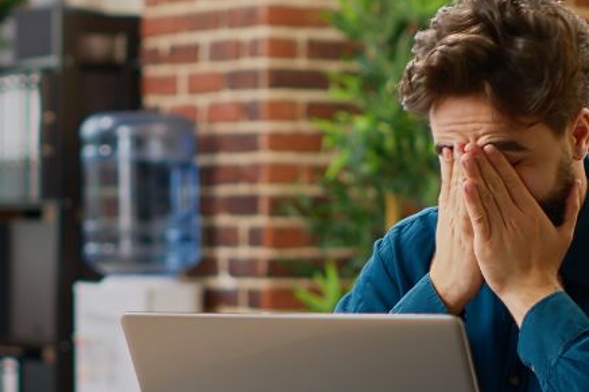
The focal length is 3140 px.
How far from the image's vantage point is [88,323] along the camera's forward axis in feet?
25.8

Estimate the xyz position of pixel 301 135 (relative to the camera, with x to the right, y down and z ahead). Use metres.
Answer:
(0.02, -0.15, 7.58)

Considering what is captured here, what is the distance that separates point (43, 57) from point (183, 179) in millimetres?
608

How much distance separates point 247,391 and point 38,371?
5269mm

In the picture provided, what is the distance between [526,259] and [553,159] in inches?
7.1

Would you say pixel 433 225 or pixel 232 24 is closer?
pixel 433 225

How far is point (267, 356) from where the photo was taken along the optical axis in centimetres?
303

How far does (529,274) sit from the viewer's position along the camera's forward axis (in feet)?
11.7

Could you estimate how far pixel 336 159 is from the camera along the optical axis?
24.5 ft

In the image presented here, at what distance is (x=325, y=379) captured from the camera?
3.00m

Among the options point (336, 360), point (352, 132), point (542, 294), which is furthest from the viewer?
point (352, 132)

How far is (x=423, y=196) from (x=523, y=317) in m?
3.72

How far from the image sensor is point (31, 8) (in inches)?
326

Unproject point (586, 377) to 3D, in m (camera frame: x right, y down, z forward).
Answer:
(0.32, 0.20, 3.41)

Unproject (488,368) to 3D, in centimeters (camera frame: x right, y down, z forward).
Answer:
(23, 21, 377)

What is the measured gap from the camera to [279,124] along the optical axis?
7.52m

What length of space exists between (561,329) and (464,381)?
58 centimetres

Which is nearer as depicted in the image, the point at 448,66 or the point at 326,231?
the point at 448,66

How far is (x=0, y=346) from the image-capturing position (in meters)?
8.76

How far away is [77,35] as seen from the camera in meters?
8.15

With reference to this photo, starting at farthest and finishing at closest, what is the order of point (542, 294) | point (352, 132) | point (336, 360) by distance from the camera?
point (352, 132) > point (542, 294) > point (336, 360)

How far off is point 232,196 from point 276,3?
1.69 feet

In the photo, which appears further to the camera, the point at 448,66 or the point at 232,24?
the point at 232,24
